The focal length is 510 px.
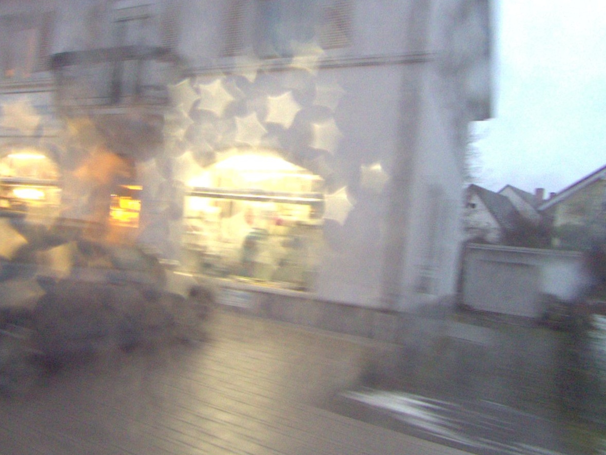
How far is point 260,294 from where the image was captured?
9.47 metres

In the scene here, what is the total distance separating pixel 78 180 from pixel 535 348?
12516 millimetres

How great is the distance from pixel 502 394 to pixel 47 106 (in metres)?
11.4

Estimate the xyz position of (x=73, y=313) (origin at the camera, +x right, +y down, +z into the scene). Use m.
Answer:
(-2.15, 0.77, 4.52)

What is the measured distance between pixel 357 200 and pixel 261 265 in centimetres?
266

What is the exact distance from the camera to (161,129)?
1029 cm

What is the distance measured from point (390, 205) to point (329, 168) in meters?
1.28

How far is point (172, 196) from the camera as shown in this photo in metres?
10.4

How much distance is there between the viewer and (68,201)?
37.3 ft

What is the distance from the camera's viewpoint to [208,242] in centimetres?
1128

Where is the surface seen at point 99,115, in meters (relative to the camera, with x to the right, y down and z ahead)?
(-4.26, -2.26, 10.34)

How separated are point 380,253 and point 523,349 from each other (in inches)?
276

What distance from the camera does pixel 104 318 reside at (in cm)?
491

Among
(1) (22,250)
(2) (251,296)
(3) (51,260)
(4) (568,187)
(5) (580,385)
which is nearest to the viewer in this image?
(1) (22,250)

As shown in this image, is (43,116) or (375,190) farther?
(43,116)

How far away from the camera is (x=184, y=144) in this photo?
10.4 metres

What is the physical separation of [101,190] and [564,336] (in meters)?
15.0

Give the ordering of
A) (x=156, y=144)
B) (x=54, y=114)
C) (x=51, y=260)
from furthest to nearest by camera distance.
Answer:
(x=54, y=114) → (x=156, y=144) → (x=51, y=260)

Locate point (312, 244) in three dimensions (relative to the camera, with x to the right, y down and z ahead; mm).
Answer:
(175, 341, 10781)

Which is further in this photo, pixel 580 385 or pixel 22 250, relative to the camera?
pixel 580 385

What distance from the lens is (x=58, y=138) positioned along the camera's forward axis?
11.6 m

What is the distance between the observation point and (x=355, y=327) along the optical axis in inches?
344
